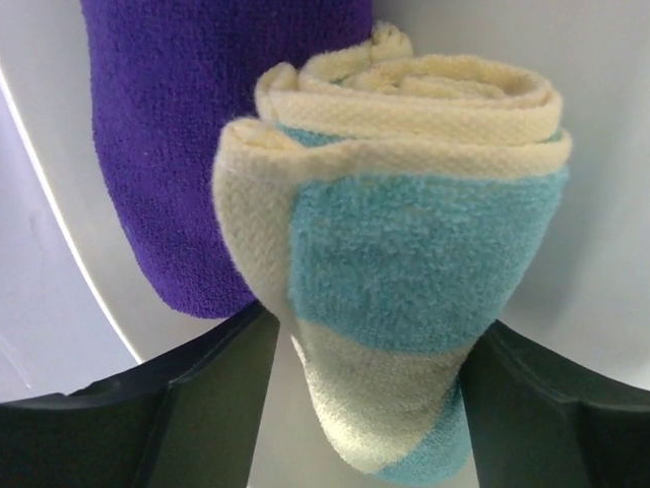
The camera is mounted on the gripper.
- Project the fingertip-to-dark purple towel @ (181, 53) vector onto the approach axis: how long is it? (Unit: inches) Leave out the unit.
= 0.3
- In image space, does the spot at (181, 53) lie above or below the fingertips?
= above
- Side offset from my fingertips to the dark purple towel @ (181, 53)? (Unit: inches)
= left 1.5
